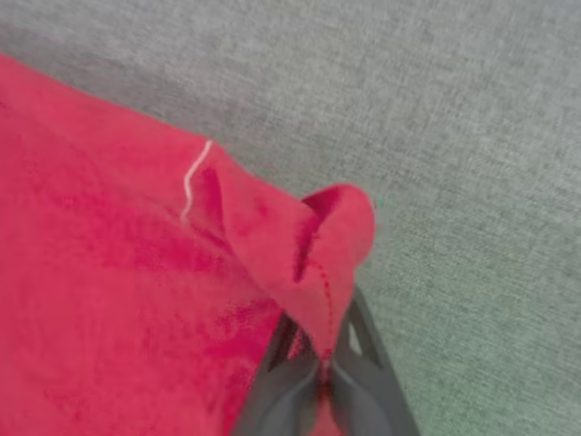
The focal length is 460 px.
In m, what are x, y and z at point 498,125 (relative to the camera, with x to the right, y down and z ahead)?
(0.060, -0.027, 0.131)

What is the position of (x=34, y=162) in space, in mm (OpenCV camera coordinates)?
(-75, -16, 138)

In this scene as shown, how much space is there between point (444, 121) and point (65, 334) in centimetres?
12.5

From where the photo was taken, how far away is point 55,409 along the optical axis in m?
0.133

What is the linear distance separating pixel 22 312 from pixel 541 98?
6.42 inches

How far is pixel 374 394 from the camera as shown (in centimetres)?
7.0

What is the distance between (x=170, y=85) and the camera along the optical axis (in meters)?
0.140

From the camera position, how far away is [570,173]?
128 millimetres

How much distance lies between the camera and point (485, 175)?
5.10 inches

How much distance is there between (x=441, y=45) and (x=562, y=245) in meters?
0.068

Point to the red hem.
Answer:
(314, 241)

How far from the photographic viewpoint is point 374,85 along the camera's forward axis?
0.442 ft

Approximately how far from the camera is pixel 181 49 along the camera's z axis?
0.141 metres

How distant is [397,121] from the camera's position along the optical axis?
13.3 centimetres

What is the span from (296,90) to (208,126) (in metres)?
0.028
